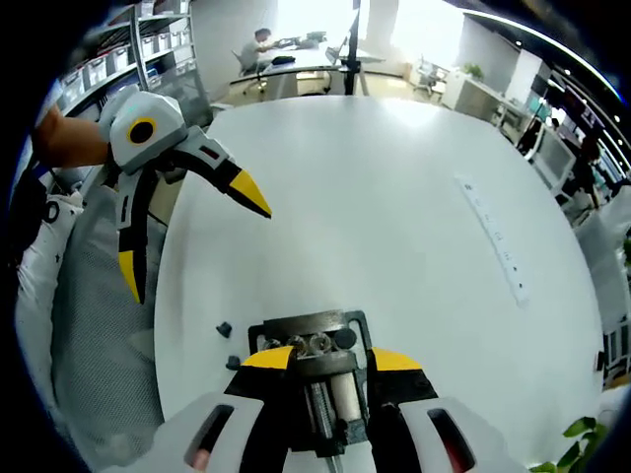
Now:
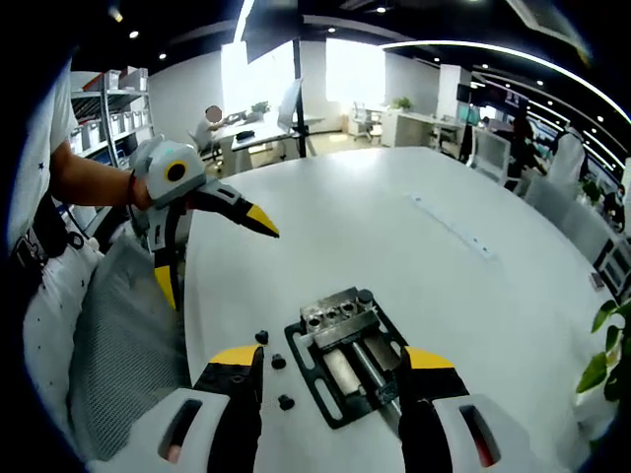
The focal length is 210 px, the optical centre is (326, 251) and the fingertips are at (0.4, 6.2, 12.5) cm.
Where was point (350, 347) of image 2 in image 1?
[310, 386]
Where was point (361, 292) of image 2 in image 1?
[342, 332]
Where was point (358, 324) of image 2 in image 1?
[326, 366]
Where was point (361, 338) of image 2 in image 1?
[326, 379]
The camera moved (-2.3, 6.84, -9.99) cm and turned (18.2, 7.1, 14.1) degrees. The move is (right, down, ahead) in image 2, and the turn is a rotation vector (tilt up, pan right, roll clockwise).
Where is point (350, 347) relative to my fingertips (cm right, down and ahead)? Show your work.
Same point in image 1: (310, 386)
Lens distortion: too large to triangulate
Depth ≈ 22.1 cm
Right of the camera ≈ 2.7 cm
Down from the camera ≈ 10.9 cm
From the fingertips = (right, down, depth) - fingertips = (2.7, 10.9, 22.1) - (0.4, 6.2, 12.5) = (2.3, 4.7, 9.6) cm
Between the fingers? no
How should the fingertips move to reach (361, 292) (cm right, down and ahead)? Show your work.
Same point in image 1: (342, 332)
Lens distortion: small
Without the rotation = (342, 332) rotated by (-18.2, -7.1, -14.1) degrees = (349, 416)
Parallax in y = 416 - 292 = 124 px
Pixels from centre = 416 - 251 = 165 px
Depth = (focal length × move down - pixels from centre × move ahead) / parallax = (210 × 6.84 - 165 × (-9.99)) / 124 = (1436.4 - (-1648.35)) / 124 = 3084.75 / 124 = 24.9 cm
Right of the camera = (x - centre x) × depth / focal length = (361 - 326) × 24.9 / 210 = 4.2 cm
Down from the camera = (y - centre y) × depth / focal length = (292 - 251) × 24.9 / 210 = 4.9 cm
From the fingertips = (right, down, depth) - fingertips = (4.2, 4.9, 24.9) - (0.4, 6.2, 12.5) = (3.8, -1.3, 12.4) cm
Between the fingers? no
